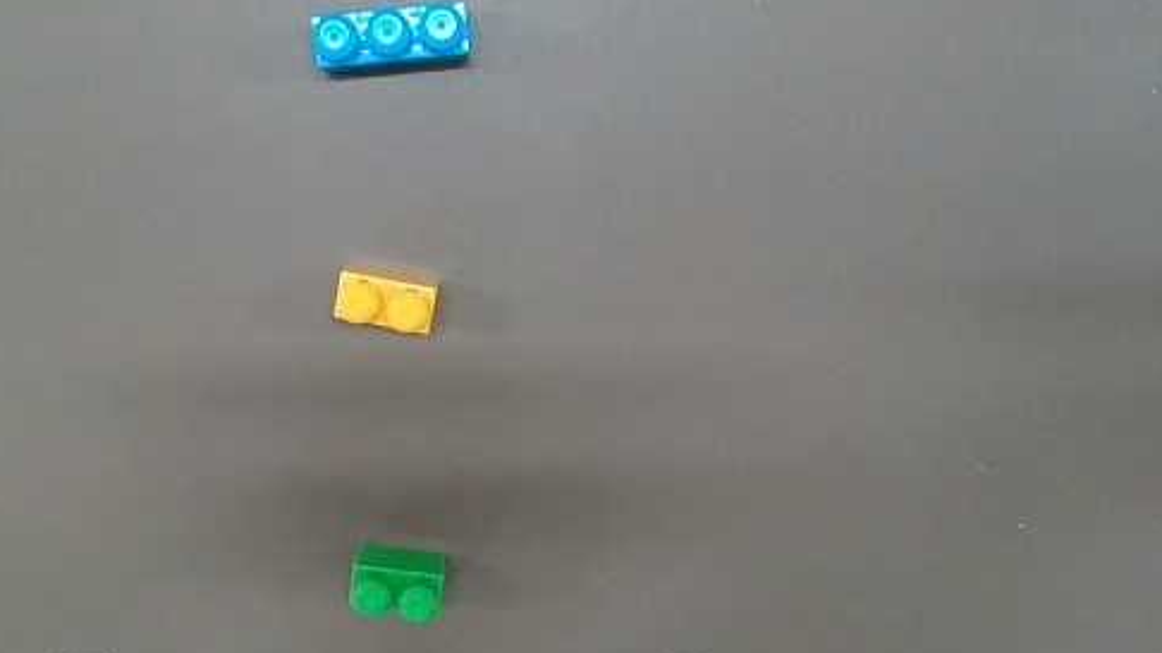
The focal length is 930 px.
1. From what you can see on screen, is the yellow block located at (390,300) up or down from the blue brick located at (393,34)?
down
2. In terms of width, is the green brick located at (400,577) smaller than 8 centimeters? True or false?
true
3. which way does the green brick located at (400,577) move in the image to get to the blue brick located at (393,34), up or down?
up
